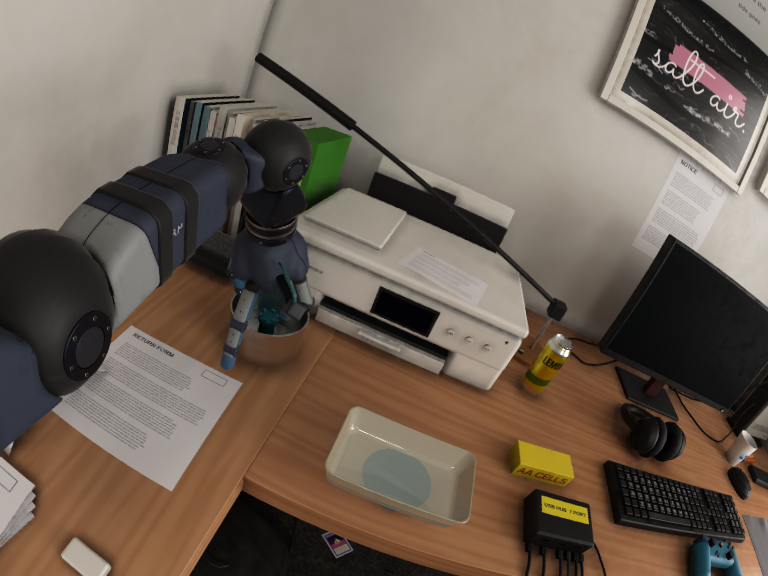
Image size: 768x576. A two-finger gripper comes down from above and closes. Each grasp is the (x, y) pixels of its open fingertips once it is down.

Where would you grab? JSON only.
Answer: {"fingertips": [[513, 441], [530, 485]]}

